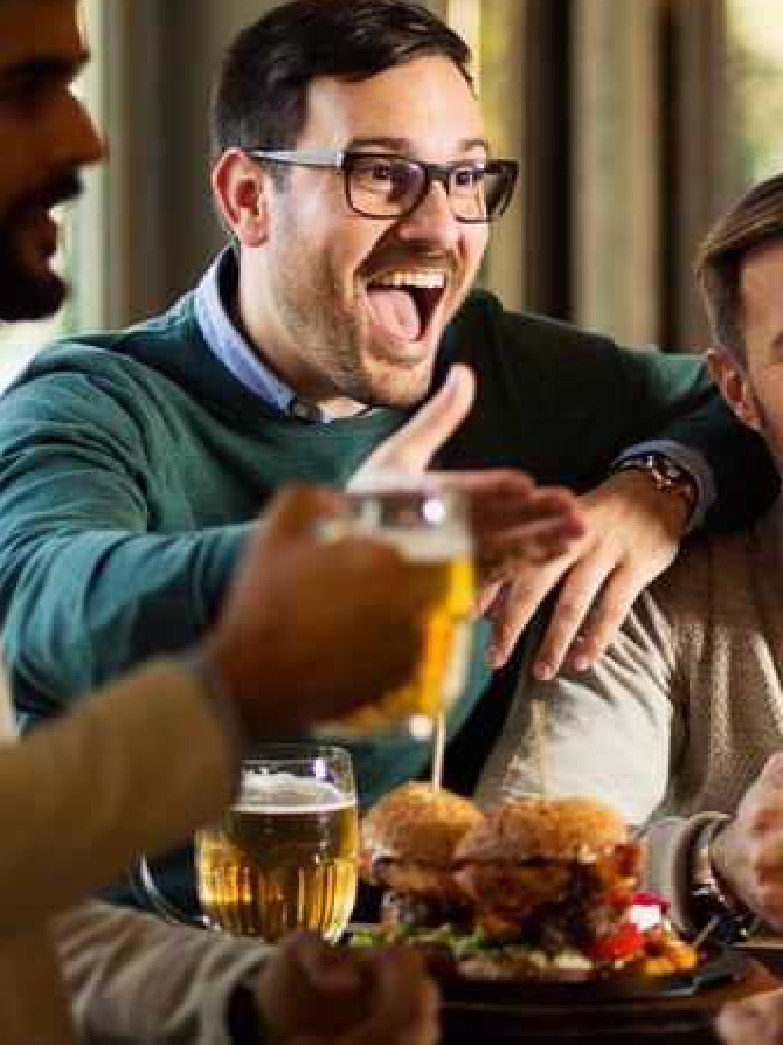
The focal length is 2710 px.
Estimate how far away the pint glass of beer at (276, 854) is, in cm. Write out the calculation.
Endpoints: (276, 746), (276, 939)
Physical span ≈ 15.7 cm
Span in the image = 939 − 746 = 193 px
Distance from the camera = focal length × physical span / span in the image = 2710 × 15.7 / 193 = 220.5 cm
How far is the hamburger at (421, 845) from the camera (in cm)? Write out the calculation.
Endpoints: (420, 781), (420, 925)
Physical span ≈ 11.4 cm
Span in the image = 925 − 781 = 144 px
Distance from the camera = focal length × physical span / span in the image = 2710 × 11.4 / 144 = 214.5 cm
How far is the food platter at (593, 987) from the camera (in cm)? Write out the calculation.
Endpoints: (442, 995), (750, 973)
Physical span ≈ 22.0 cm
Span in the image = √((750 − 442)² + (995 − 973)²) = 309 px
Distance from the camera = focal length × physical span / span in the image = 2710 × 22.0 / 309 = 192.9 cm
